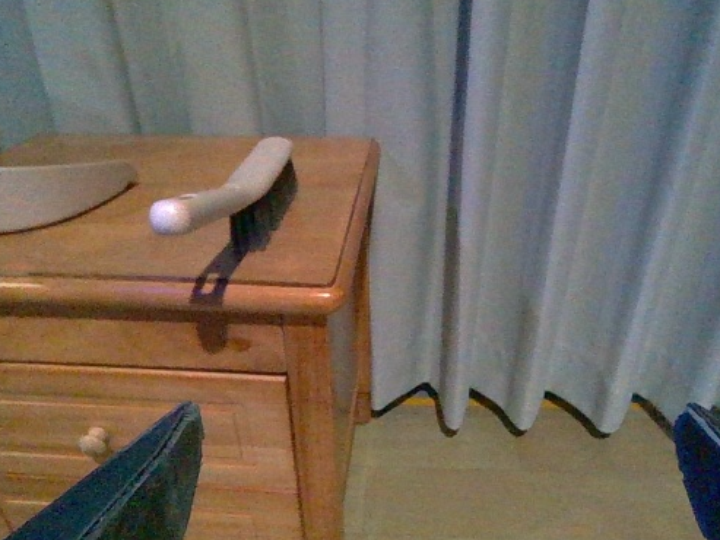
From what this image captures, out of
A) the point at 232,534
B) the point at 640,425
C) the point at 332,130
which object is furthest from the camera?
the point at 640,425

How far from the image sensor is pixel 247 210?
51.0cm

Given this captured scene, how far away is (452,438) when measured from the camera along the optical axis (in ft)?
3.237

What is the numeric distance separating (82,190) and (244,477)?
32.5cm

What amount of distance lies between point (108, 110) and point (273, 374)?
48.9cm

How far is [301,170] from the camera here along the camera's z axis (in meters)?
0.676

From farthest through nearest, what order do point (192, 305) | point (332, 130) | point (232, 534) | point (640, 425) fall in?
1. point (640, 425)
2. point (332, 130)
3. point (232, 534)
4. point (192, 305)

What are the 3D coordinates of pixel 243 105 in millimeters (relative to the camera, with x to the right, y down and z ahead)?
(-157, -222, 803)

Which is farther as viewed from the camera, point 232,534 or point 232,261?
point 232,534

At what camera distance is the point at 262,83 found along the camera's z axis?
80.7cm

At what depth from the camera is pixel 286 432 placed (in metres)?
0.548

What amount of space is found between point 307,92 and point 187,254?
1.263 feet

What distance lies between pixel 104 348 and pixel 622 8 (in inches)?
24.79

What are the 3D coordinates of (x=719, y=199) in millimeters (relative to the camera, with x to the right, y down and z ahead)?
(495, -98, 778)

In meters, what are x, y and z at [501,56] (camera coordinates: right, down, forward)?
(0.165, -0.248, 0.676)

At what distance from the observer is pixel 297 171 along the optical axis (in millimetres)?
671

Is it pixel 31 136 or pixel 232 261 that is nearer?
pixel 232 261

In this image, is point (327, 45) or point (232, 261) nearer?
point (232, 261)

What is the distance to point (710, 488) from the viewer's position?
0.087 metres

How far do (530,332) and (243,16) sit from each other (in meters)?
0.595

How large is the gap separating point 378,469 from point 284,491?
0.374m

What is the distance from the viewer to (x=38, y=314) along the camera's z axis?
0.496 metres

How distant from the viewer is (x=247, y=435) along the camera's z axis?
1.820 ft
